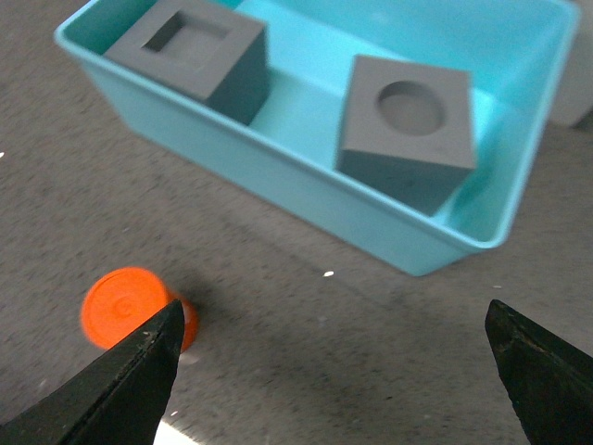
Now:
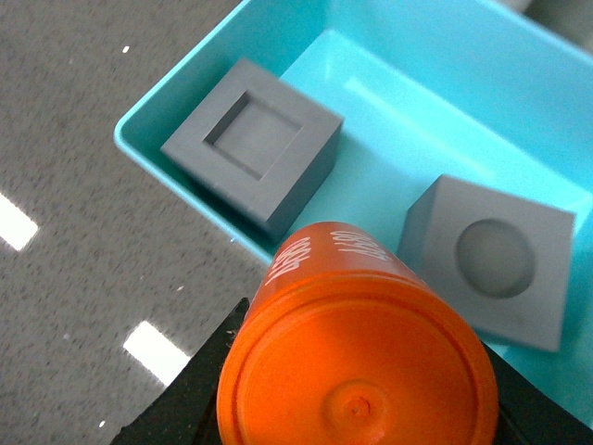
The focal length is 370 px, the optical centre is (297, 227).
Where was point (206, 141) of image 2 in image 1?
[145, 47]
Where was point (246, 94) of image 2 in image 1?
[179, 14]
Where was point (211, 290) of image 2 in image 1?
[165, 208]
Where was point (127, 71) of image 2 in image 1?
hidden
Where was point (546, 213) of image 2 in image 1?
[445, 73]
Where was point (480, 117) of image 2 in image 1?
[388, 46]
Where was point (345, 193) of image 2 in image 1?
[281, 114]
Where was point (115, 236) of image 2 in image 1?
[62, 175]
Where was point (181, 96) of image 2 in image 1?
[118, 16]
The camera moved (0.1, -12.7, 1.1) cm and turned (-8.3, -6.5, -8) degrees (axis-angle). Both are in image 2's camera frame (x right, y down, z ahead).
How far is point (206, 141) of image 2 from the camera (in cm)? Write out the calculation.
Match in image 1: (145, 47)
Lens distortion: small
Without the rotation = (145, 47) rotated by (8.3, 6.5, 8) degrees = (212, -35)
Parallax in y = -35 - 141 = -176 px
Pixels from centre = -35 - 227 = -262 px
Depth = (focal length * move down - pixels from centre * move ahead) / parallax = (370 * (-12.7) - (-262) * 1.1) / (-176) = (-4699 - (-288.2)) / (-176) = -4410.8 / (-176) = 25.1 cm
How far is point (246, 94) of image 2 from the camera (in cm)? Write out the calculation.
Match in image 1: (179, 14)
Lens distortion: small
Without the rotation = (179, 14) rotated by (8.3, 6.5, 8) degrees = (251, -70)
Parallax in y = -70 - 94 = -164 px
Pixels from centre = -70 - 227 = -297 px
Depth = (focal length * move down - pixels from centre * move ahead) / parallax = (370 * (-12.7) - (-297) * 1.1) / (-164) = (-4699 - (-326.7)) / (-164) = -4372.3 / (-164) = 26.7 cm
